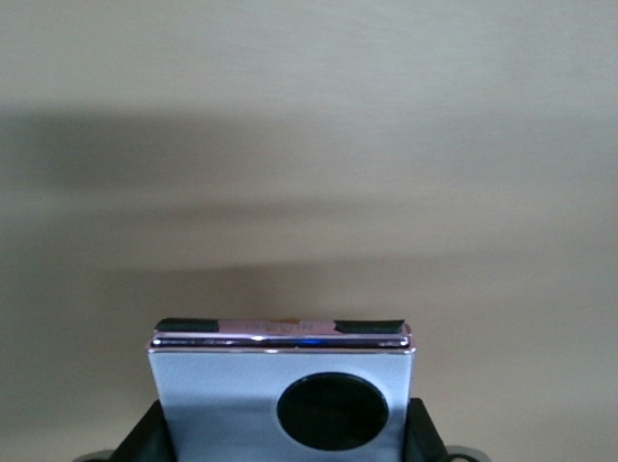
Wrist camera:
In this picture, how far from the camera is point (445,25) (cm)? Leave out the unit.
Answer:
18.1
Give the pixel coordinates of a lilac flip phone.
Answer:
(281,413)
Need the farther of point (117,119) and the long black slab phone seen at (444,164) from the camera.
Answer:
not found
